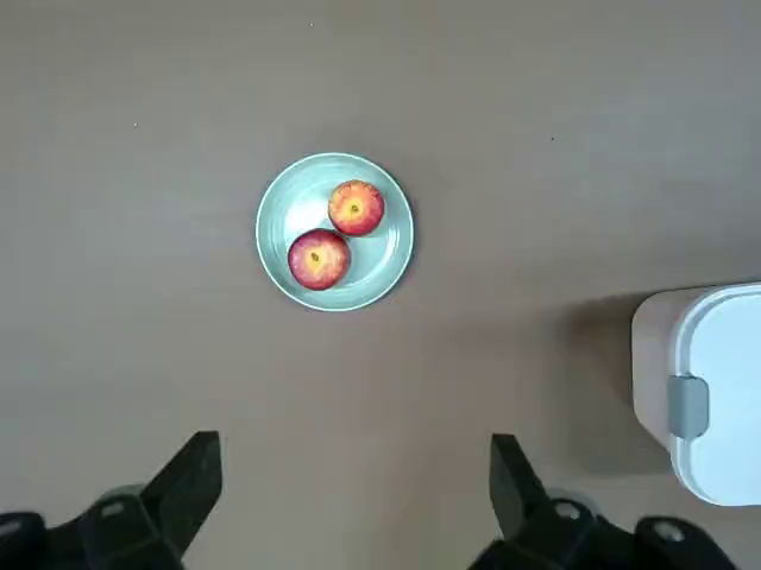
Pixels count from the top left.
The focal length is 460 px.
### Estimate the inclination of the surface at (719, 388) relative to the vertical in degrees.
90

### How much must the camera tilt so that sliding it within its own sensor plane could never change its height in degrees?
6

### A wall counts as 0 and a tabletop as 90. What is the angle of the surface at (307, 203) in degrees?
86

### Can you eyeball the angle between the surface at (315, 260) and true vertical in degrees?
89

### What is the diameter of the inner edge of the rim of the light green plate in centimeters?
18.9

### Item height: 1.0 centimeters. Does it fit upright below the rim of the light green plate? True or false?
true

